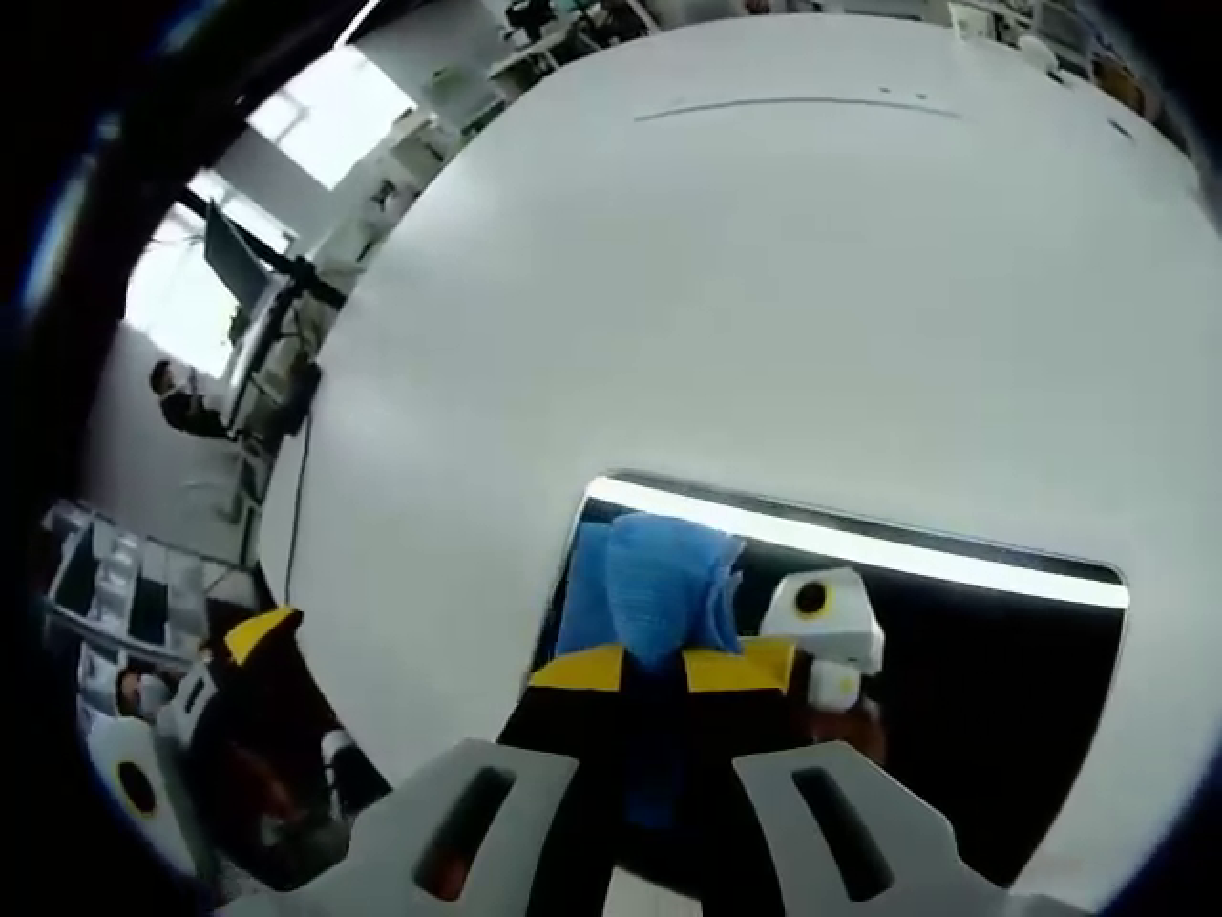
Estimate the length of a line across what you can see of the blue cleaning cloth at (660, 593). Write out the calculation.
Physical size ~ 4.9 cm
Edge pixels: (567, 578), (731, 606)
Size in pixels = sqrt((731 - 567)**2 + (606 - 578)**2) = 166 px
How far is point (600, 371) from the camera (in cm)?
18.7
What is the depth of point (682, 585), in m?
0.106
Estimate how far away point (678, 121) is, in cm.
25.5
